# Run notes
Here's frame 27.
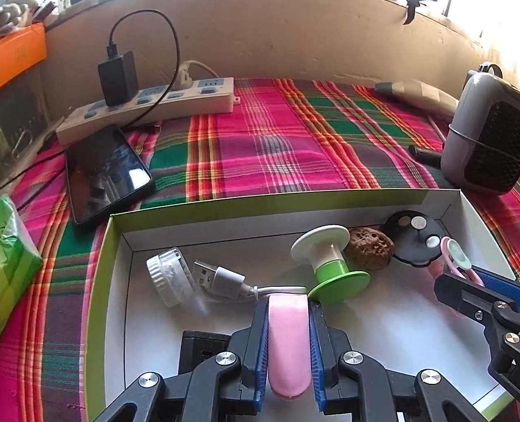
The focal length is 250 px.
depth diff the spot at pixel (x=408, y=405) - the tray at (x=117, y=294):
-0.07 m.
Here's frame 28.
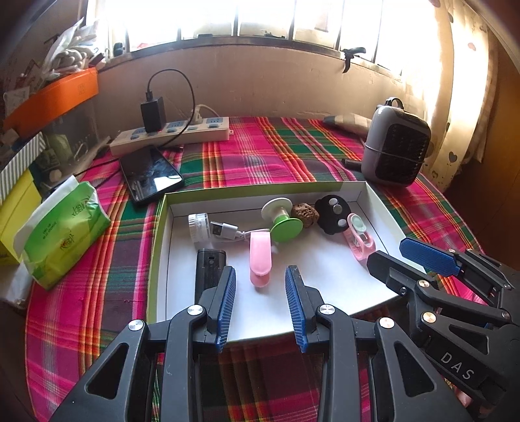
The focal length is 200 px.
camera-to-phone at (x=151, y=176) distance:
0.25 m.
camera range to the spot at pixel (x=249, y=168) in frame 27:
0.21 m.
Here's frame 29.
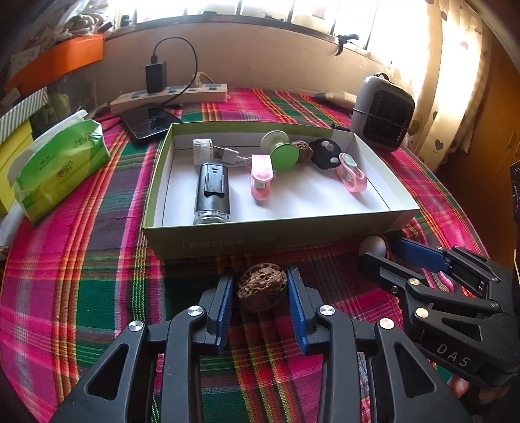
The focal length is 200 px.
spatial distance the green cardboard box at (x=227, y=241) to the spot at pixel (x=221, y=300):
0.04 m.
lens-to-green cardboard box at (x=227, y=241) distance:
0.12 m.
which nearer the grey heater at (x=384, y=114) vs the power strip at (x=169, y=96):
The grey heater.
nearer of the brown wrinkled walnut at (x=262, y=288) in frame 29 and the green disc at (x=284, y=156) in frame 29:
The brown wrinkled walnut.
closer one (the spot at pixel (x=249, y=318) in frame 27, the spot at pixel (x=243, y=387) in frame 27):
The spot at pixel (x=243, y=387) in frame 27.
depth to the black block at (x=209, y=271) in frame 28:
0.15 m.
